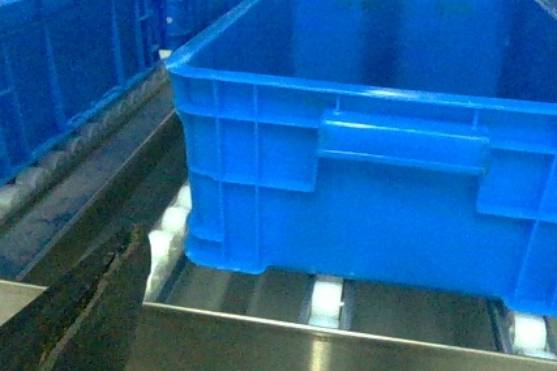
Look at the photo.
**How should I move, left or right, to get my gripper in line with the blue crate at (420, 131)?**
right

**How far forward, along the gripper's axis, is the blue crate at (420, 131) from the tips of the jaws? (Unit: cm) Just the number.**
19.6

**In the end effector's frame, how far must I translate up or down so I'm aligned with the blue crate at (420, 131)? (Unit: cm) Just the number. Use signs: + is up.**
-8.8

